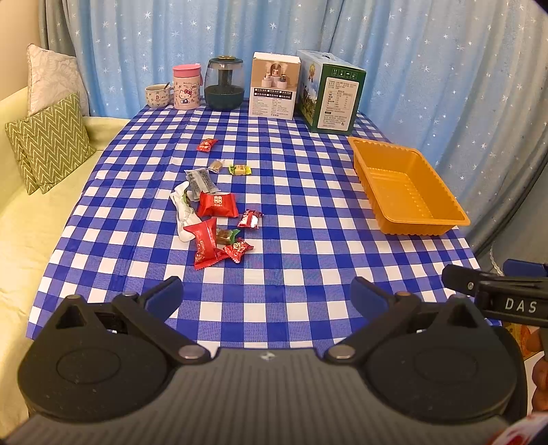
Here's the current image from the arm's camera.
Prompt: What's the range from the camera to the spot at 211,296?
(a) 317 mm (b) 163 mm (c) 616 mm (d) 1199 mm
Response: (a)

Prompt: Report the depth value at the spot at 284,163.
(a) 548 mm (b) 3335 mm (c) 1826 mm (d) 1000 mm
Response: (a)

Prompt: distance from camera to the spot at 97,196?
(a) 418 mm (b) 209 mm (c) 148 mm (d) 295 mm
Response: (a)

